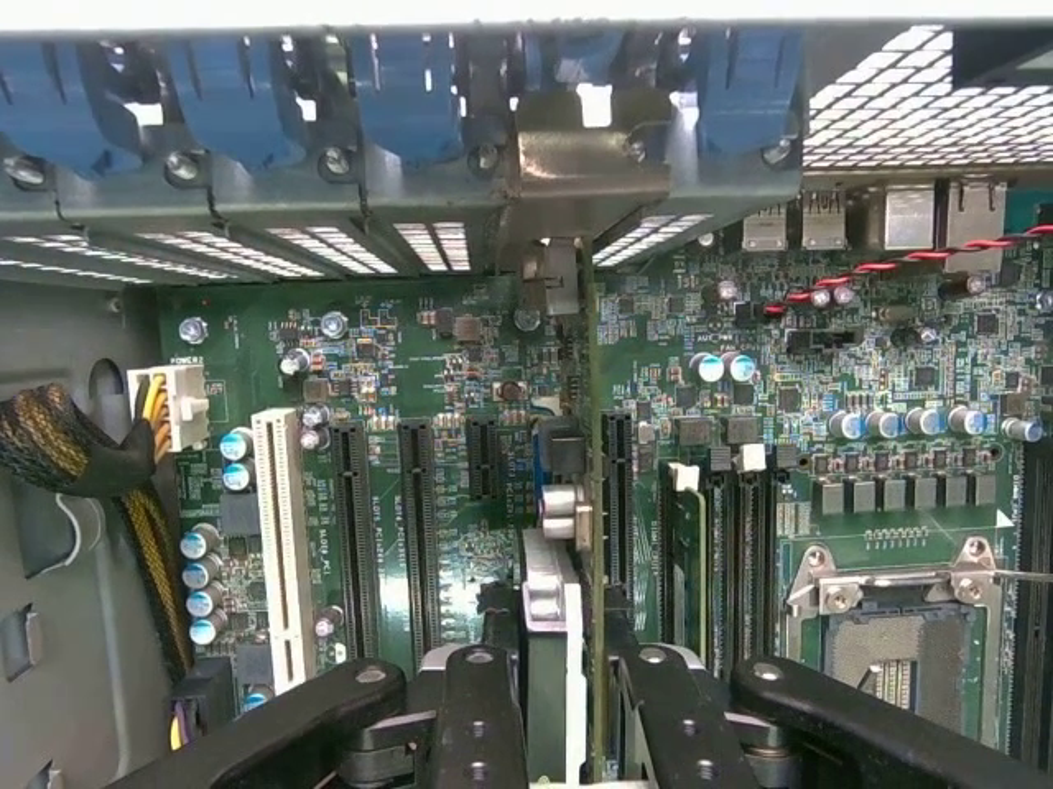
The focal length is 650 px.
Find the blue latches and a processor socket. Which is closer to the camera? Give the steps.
Blue latches: pixel (402, 91), depth ≈ 7.5 cm
Processor socket: pixel (897, 633), depth ≈ 21.7 cm
Compare the depths: 7.5 < 21.7
Closer to the camera: blue latches
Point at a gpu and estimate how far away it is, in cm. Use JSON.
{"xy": [553, 612], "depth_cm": 12.2}
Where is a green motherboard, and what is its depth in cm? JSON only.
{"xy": [825, 378], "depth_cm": 20.8}
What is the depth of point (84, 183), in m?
0.085
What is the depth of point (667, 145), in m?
0.090
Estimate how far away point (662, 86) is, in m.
0.088
